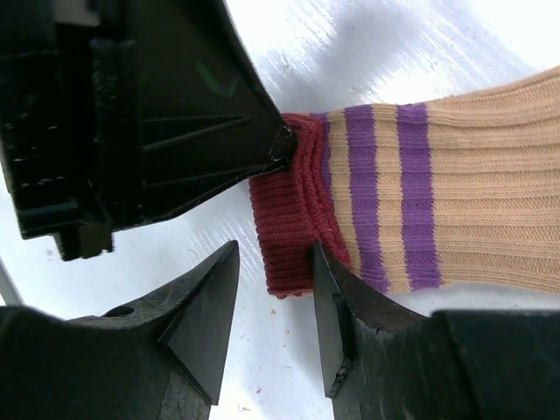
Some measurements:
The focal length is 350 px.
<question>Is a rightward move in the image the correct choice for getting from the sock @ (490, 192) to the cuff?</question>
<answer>no</answer>
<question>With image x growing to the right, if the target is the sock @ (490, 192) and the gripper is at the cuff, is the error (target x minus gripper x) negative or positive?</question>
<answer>positive</answer>
